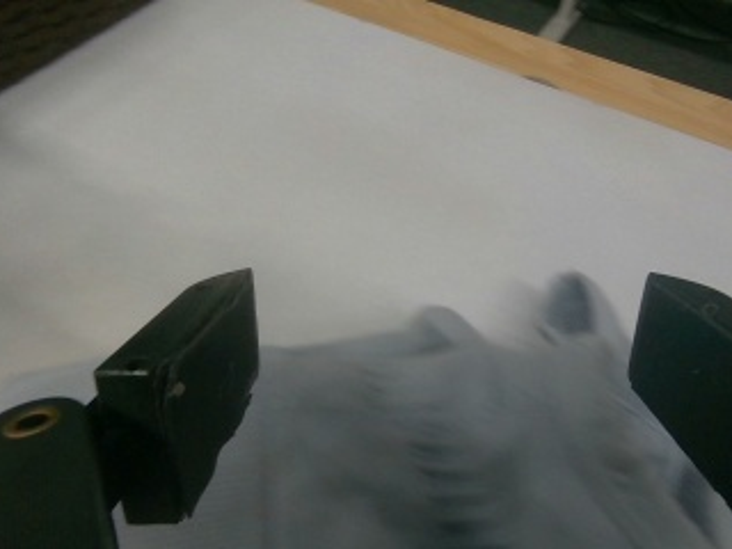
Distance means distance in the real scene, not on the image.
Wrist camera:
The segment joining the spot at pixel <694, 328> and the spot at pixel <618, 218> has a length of 245 mm.
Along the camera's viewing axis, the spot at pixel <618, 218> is 293 mm out.
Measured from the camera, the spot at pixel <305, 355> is 243 mm away.
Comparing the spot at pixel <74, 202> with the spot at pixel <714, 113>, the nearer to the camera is the spot at pixel <74, 202>.
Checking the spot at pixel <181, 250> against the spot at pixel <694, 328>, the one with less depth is the spot at pixel <694, 328>.
